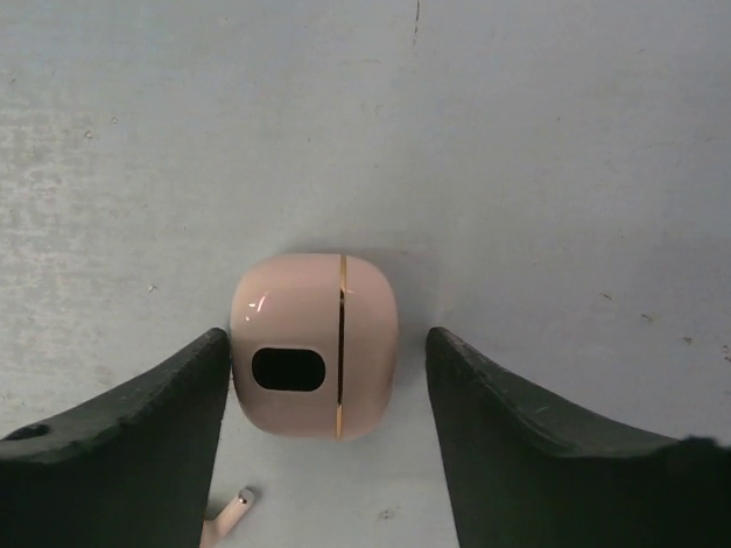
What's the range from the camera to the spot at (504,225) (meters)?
0.143 meters.
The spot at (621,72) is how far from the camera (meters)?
0.133 meters.
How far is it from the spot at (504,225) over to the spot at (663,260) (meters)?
0.048 meters.
